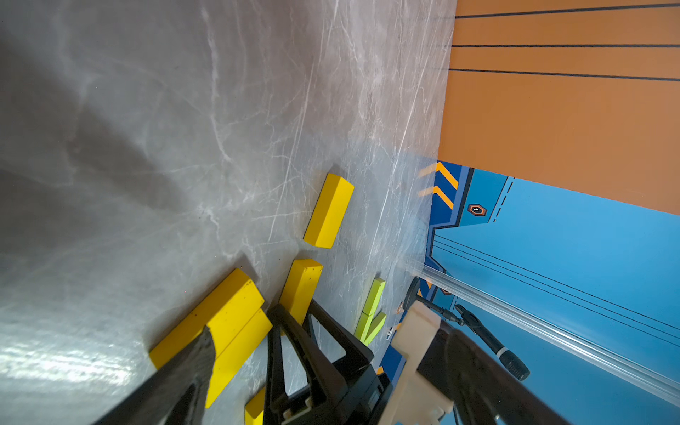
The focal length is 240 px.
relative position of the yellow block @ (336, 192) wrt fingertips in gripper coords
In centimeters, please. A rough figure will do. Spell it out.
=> Zero centimetres to the right, one centimetre up, thirteen centimetres forward
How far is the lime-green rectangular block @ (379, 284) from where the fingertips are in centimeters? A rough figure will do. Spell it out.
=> Thirty-five centimetres
